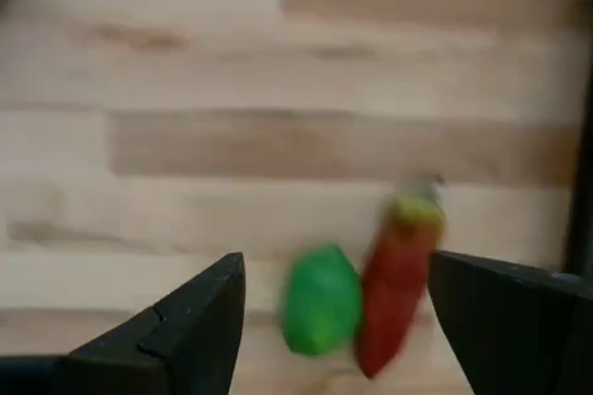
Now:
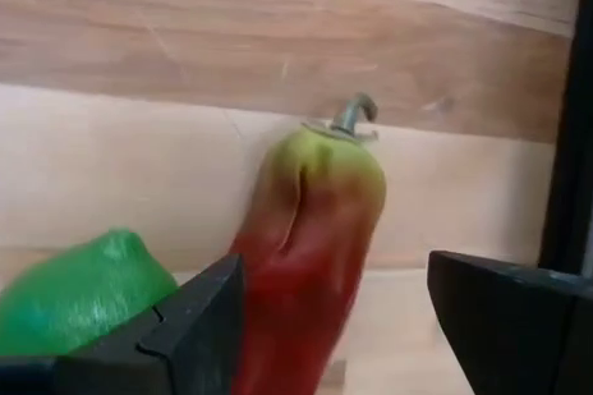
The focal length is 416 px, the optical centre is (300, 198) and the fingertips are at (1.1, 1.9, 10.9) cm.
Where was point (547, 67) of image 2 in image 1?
[563, 145]
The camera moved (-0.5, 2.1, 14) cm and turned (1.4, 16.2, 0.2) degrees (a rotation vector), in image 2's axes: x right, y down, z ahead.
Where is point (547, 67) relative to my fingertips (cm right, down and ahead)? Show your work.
In image 1: (563, 145)
Lens distortion: small
Corrected for the turn = (563, 145) rotated by (-1.4, -16.2, -0.2) degrees = (420, 160)
Parallax in x = 420 - 547 = -127 px
Pixels from centre = 420 - 300 = 120 px
Depth = (focal length * move right - pixels from centre * move ahead) / parallax = (416 * (-0.5) - 120 * 14) / (-127) = (-208 - 1680) / (-127) = -1888 / (-127) = 14.9 cm
Right of the camera = (x - centre x) * depth / focal length = (547 - 300) * 14.9 / 416 = 8.8 cm
Down from the camera = (y - centre y) * depth / focal length = (67 - 198) * 14.9 / 416 = -4.7 cm
Offset = (right, down, depth) - fingertips = (8.8, -4.7, 14.9) - (1.1, 1.9, 10.9) = (7.7, -6.6, 4.0) cm
Between the fingers? no
